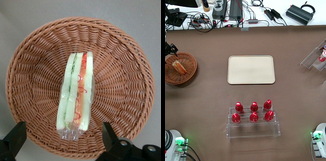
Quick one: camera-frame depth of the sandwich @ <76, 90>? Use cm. 21.0 centimeters
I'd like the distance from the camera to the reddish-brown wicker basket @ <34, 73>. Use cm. 29.6 centimeters
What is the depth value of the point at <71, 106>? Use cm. 19.6 centimeters
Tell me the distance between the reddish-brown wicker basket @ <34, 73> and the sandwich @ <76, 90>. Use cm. 13.6 centimeters
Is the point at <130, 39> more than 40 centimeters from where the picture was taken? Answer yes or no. No
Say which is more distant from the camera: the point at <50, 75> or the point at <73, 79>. The point at <50, 75>
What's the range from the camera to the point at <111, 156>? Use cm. 8.3 centimeters
